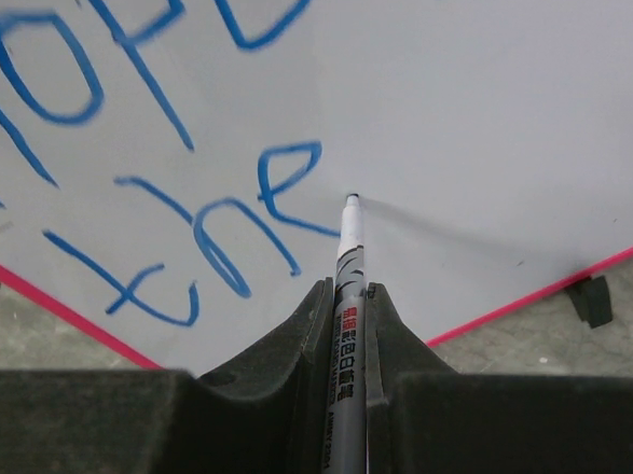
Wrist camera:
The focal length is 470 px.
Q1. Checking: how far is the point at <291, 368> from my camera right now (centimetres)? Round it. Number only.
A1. 8

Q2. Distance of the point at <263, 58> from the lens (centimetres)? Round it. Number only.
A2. 15

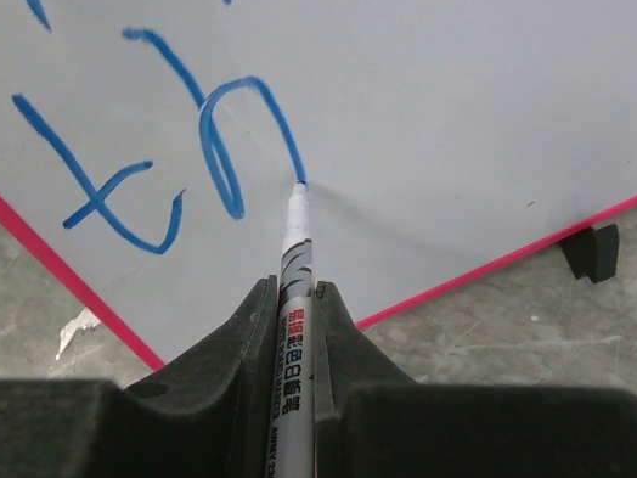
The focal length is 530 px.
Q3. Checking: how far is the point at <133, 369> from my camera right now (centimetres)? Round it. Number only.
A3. 28

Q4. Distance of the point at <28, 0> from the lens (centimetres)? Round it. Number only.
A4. 12

